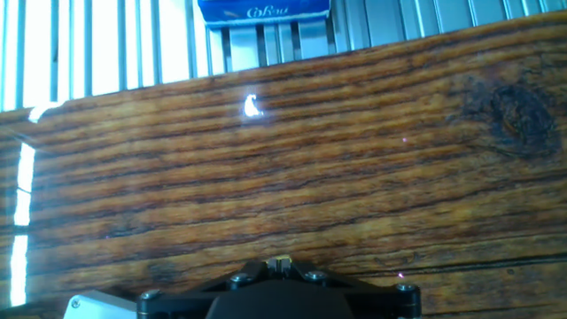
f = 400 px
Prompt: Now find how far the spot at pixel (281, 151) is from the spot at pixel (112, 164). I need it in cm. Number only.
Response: 18.4

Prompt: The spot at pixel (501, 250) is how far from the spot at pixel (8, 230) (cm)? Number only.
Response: 51.2

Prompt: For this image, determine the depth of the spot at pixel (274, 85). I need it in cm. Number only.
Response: 44.7

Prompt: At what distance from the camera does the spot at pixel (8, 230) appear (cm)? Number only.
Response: 42.6

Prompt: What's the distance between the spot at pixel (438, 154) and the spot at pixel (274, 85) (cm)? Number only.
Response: 19.3

